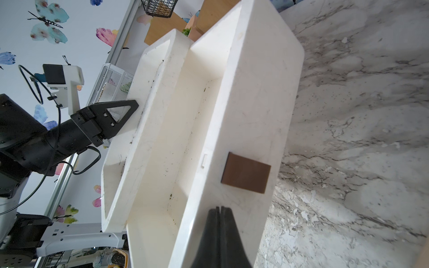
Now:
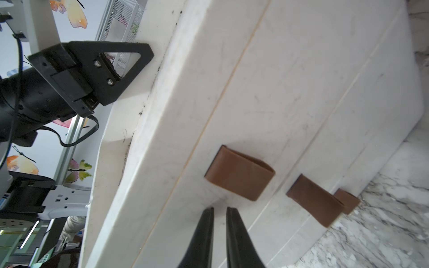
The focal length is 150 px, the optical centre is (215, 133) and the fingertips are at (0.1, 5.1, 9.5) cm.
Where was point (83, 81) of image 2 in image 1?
[97, 125]
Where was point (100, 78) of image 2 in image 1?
[107, 123]
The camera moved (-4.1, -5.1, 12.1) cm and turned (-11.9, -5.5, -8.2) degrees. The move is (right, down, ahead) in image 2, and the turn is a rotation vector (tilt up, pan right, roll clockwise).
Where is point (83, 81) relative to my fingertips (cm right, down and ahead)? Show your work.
Same point in image 1: (97, 125)
Lens distortion: small
With the camera's turn undone = (97, 125) rotated by (11.9, 5.5, 8.2) degrees = (119, 79)
Shift in x = 119 - 83 = 36 px
Pixels from centre = 119 - 215 = -96 px
Depth = (focal length * move right - pixels from centre * move ahead) / shift = (150 * (-4.1) - (-96) * 12.1) / 36 = (-615 - (-1161.6)) / 36 = 546.6 / 36 = 15.2 cm
Right of the camera ≈ -13.4 cm
Down from the camera ≈ -4.9 cm
Offset = (right, down, depth) - fingertips = (-13.4, -4.9, 15.2) - (0.1, 5.1, 9.5) = (-13.5, -10.0, 5.7) cm
Between the fingers? no
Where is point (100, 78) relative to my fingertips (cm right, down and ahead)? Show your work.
Same point in image 1: (107, 123)
Lens distortion: small
With the camera's turn undone = (107, 123) rotated by (11.9, 5.5, 8.2) degrees = (128, 78)
Shift in x = 128 - 100 = 28 px
Pixels from centre = 128 - 215 = -87 px
Depth = (focal length * move right - pixels from centre * move ahead) / shift = (150 * (-4.1) - (-87) * 12.1) / 28 = (-615 - (-1052.7)) / 28 = 437.7 / 28 = 15.6 cm
Right of the camera ≈ -12.0 cm
Down from the camera ≈ -5.2 cm
Offset = (right, down, depth) - fingertips = (-12.0, -5.2, 15.6) - (0.1, 5.1, 9.5) = (-12.1, -10.3, 6.1) cm
Between the fingers? no
